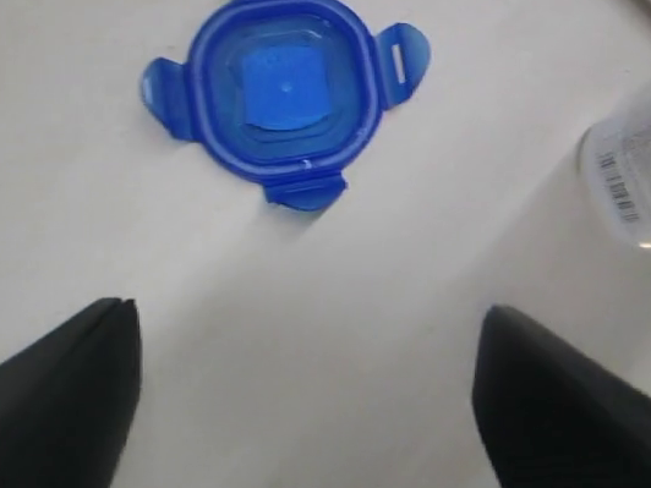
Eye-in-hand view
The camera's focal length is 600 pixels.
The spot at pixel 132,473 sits 23.9 centimeters from the camera.
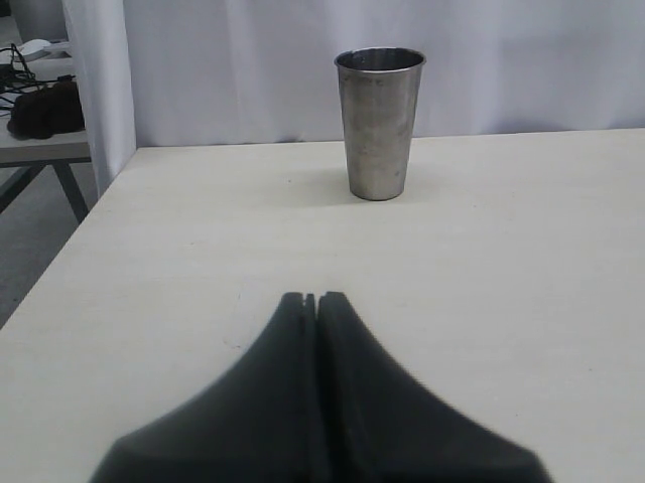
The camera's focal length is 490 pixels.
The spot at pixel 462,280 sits 41.3 centimeters from the camera.
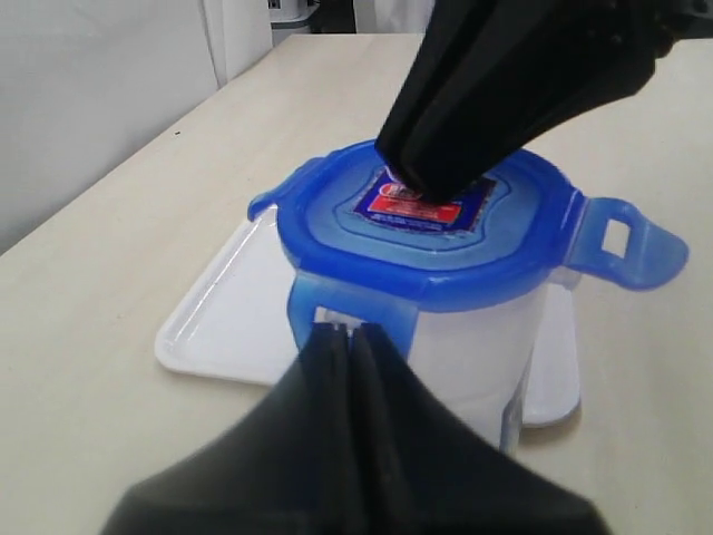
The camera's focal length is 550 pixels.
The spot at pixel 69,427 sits 32.1 centimeters from the camera.
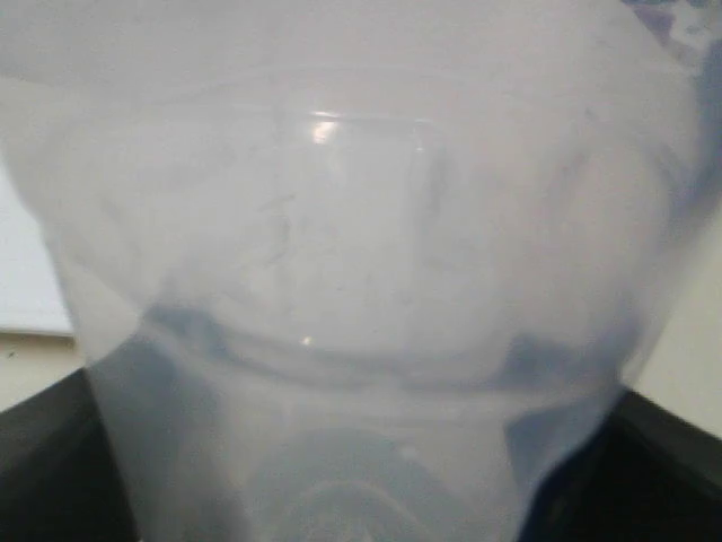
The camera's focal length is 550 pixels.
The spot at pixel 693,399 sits 19.6 centimeters from the camera.
